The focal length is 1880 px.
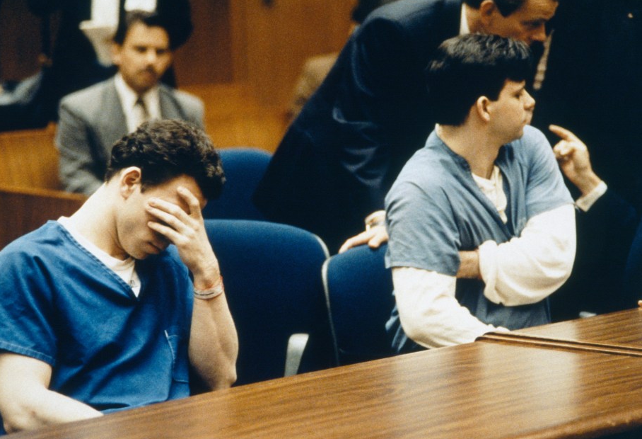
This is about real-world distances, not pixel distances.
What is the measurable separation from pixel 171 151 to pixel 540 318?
4.20ft

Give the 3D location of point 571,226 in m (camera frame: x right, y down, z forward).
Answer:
(0.57, 0.02, 4.25)

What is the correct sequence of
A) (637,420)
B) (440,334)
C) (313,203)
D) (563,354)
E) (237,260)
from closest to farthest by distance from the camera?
(637,420)
(563,354)
(440,334)
(237,260)
(313,203)

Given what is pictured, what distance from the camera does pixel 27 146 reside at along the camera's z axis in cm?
788

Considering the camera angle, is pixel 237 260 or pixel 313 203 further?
pixel 313 203

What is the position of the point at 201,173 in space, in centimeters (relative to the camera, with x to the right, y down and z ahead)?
(-21, -8, 333)

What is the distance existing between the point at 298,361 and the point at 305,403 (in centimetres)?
152

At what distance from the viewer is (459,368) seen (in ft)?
10.1

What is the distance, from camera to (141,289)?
335cm

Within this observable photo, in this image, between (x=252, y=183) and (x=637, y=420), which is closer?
(x=637, y=420)

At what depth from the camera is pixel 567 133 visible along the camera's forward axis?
15.7 feet

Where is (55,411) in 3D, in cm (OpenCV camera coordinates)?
(-41, 29, 289)

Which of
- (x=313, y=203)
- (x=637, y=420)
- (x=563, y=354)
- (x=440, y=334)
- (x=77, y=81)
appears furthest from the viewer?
(x=77, y=81)

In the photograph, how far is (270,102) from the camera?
10.9 meters

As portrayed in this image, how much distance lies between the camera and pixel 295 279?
4.52 metres

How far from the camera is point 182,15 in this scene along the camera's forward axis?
830 centimetres

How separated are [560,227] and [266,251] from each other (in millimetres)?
752

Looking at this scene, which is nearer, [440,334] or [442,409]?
[442,409]

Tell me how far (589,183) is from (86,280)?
6.39 ft

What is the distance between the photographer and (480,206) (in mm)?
4114

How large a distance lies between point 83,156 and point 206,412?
4.48 metres

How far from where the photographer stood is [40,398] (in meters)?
2.90

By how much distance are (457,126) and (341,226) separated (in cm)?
137
